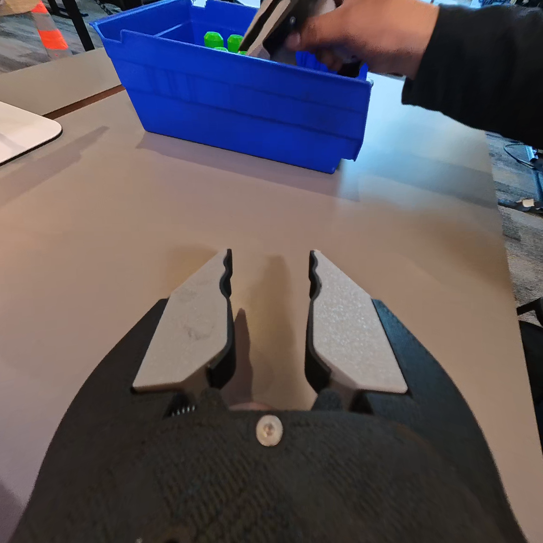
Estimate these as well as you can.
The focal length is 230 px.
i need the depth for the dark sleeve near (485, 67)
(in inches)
Around 8.5 inches.

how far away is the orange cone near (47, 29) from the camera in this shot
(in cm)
Around 113.6 centimeters.

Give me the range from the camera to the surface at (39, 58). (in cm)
Around 223.1 centimeters.

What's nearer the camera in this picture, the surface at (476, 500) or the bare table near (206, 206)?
The surface at (476, 500).

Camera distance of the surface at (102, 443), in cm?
Around 5.1 centimeters.

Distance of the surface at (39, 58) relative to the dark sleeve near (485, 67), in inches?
Around 146.0 inches.

